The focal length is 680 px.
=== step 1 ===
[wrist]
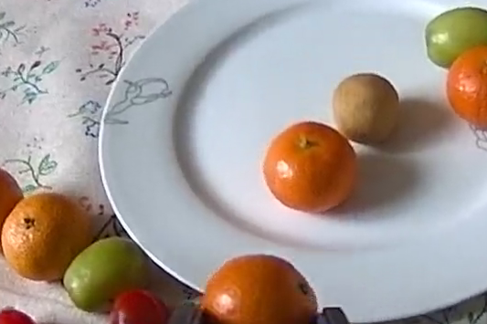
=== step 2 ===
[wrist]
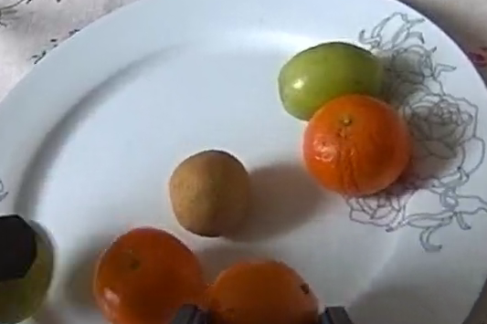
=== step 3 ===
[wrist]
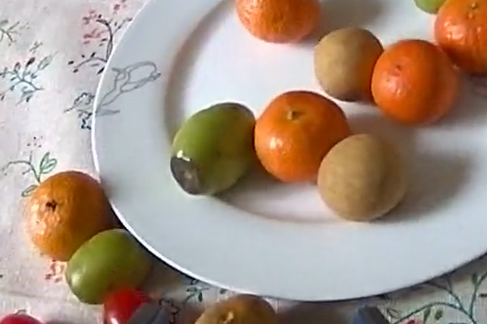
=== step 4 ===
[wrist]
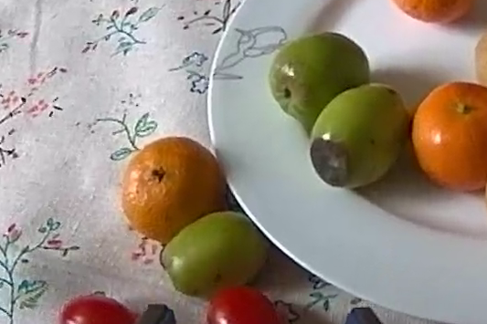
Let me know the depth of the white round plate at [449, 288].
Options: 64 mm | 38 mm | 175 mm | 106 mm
175 mm
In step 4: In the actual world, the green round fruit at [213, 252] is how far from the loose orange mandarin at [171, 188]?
26 mm
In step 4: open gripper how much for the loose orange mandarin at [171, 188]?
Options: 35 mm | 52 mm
35 mm
